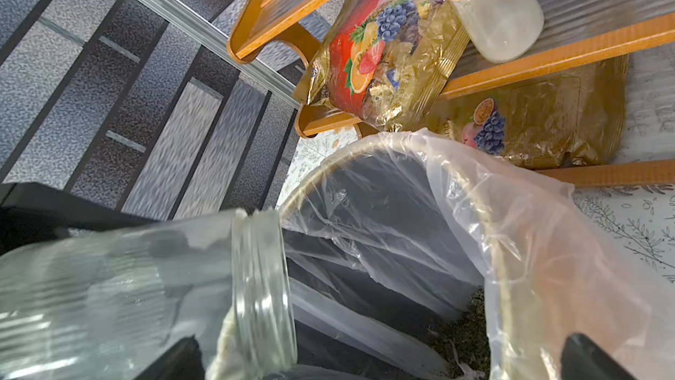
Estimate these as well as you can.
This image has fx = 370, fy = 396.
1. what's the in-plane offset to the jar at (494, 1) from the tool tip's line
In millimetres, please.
95 millimeters right, 54 millimeters up.
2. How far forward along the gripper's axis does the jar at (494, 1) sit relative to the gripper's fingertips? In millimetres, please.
~263 millimeters.
